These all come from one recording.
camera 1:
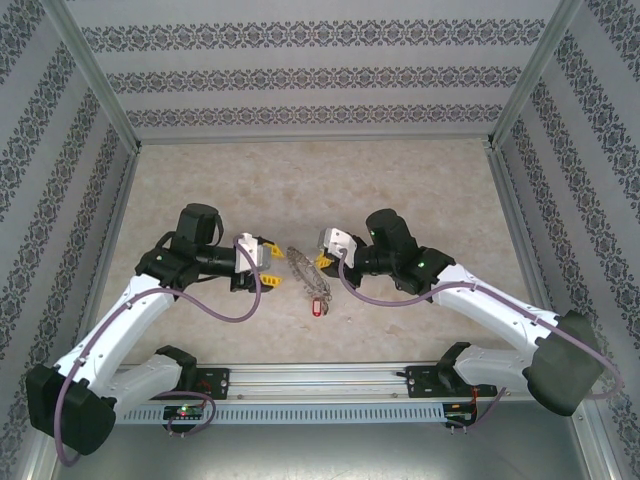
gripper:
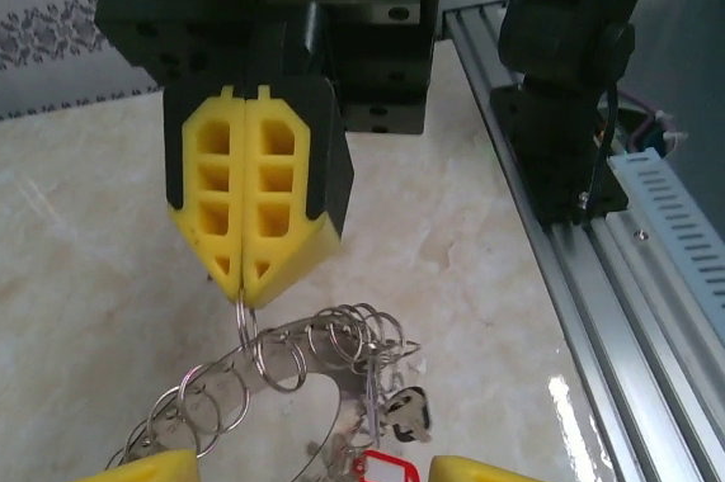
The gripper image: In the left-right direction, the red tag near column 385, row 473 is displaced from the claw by four centimetres to the right.
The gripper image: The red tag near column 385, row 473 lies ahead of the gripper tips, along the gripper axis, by fifteen centimetres.
